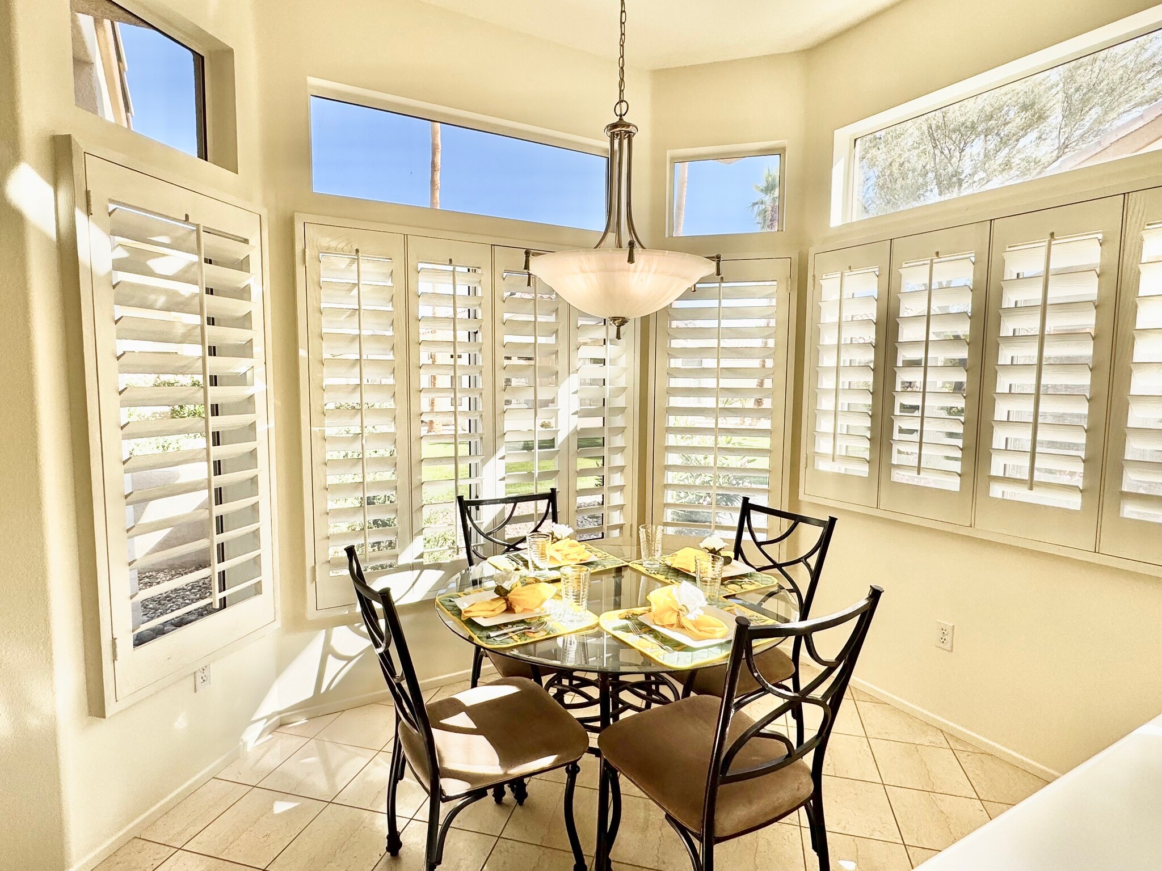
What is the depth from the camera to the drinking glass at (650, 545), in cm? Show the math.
Edge pixels: (650, 524), (650, 567)
Actual size parallel to the image plane: about 17.5 cm
Apparent size = 567 - 524 = 43 px
Focal length: about 620 px
Distance = focal length * actual size / apparent size = 620 * 17.5 / 43 = 252.3 cm
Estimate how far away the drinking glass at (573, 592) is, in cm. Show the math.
Edge pixels: (577, 565), (577, 613)
Actual size parallel to the image plane: about 15.1 cm
Apparent size = 613 - 565 = 48 px
Distance = focal length * actual size / apparent size = 620 * 15.1 / 48 = 195.0 cm
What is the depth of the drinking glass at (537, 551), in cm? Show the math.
Edge pixels: (539, 532), (539, 568)
Actual size parallel to the image plane: about 13.6 cm
Apparent size = 568 - 532 = 36 px
Distance = focal length * actual size / apparent size = 620 * 13.6 / 36 = 234.2 cm
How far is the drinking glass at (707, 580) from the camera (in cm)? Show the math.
Edge pixels: (709, 553), (709, 602)
Actual size parallel to the image plane: about 16.9 cm
Apparent size = 602 - 553 = 49 px
Distance = focal length * actual size / apparent size = 620 * 16.9 / 49 = 213.8 cm
